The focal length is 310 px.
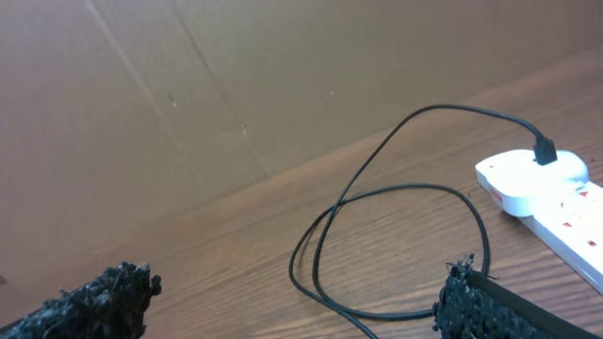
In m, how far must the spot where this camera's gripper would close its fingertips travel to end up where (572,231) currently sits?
0.263

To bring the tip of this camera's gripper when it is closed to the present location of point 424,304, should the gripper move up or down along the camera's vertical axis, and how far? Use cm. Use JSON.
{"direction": "down", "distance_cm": 8.7}

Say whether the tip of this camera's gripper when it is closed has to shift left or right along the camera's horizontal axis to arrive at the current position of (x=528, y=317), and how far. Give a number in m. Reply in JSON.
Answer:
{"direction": "right", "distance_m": 0.048}

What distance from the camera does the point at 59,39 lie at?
0.570m

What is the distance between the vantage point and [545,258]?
10.18 inches

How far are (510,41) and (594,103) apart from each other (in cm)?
19.6

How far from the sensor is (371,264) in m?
0.338

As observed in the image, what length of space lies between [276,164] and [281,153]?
0.026 meters

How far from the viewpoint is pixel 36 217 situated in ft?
2.462

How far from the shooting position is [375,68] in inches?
22.31

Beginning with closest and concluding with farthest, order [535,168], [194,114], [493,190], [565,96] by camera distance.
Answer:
1. [535,168]
2. [493,190]
3. [565,96]
4. [194,114]

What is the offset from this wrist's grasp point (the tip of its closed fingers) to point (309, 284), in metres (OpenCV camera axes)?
(0.013, 0.100, 0.258)

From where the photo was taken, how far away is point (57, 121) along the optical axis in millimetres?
640

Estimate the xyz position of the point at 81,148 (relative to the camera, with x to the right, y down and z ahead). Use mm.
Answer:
(-476, -44, 664)

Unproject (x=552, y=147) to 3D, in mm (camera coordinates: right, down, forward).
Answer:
(218, -18, 260)

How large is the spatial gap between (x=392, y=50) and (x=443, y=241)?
1.220 ft

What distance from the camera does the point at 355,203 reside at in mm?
447

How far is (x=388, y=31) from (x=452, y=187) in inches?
12.23

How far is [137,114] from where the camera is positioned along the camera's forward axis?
0.626 m

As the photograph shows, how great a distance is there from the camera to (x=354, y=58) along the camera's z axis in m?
0.561

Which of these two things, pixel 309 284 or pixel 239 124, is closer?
pixel 309 284

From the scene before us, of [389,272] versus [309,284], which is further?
[309,284]

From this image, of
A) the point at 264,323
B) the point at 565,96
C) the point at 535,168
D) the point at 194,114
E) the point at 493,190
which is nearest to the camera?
the point at 535,168

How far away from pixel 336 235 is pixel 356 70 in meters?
0.324

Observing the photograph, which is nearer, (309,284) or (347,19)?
(309,284)

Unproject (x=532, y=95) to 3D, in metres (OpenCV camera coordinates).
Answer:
(0.372, -0.116, 0.481)

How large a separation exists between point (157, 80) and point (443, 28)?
53.8 centimetres
